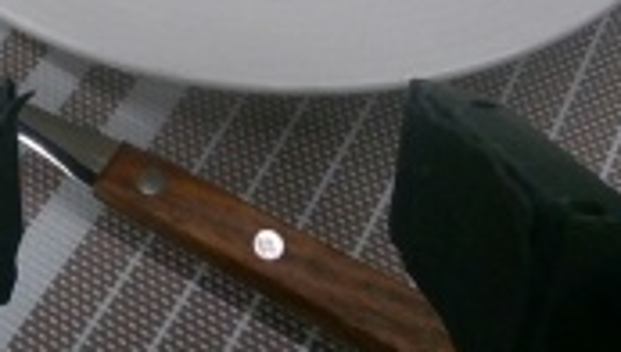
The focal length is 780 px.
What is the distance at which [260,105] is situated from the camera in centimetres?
18.0

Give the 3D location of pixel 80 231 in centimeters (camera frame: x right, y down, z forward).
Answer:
(-4.9, 1.2, 16.2)

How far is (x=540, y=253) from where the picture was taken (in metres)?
0.08

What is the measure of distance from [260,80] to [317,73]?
0.01 meters

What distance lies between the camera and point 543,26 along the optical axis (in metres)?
0.16

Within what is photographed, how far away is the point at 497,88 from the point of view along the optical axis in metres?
0.20

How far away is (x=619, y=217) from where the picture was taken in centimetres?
8.0

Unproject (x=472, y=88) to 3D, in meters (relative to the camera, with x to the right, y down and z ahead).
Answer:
(0.037, -0.021, 0.194)

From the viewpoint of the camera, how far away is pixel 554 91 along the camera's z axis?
19.7 centimetres

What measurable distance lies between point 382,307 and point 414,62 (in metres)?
0.05

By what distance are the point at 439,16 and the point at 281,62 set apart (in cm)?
3.5

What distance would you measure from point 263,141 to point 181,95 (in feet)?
0.07

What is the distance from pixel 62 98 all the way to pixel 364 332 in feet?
0.27

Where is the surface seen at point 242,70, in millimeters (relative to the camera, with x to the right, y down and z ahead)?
(-13, -20, 146)

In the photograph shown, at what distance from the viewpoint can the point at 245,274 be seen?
0.15m

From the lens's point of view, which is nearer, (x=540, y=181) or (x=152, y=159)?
(x=540, y=181)

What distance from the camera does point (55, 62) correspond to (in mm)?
177

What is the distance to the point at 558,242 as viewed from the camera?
0.08 m

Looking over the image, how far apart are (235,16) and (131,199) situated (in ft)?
0.14

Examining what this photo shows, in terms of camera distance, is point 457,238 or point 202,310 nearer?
point 457,238

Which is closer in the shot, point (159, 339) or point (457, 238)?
point (457, 238)
